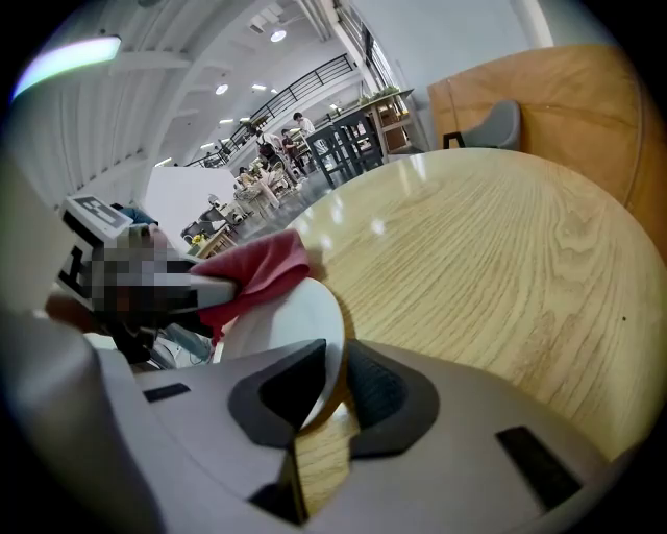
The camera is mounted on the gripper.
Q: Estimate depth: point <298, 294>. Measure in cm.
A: roughly 15.9 cm
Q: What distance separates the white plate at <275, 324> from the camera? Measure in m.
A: roughly 0.146 m
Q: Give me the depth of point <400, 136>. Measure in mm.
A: roughly 2229 mm
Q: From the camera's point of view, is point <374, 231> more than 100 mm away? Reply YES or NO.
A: YES
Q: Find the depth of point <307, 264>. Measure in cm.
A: roughly 16.6 cm
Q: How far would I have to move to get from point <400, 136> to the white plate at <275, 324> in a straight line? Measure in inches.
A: roughly 131.2 in
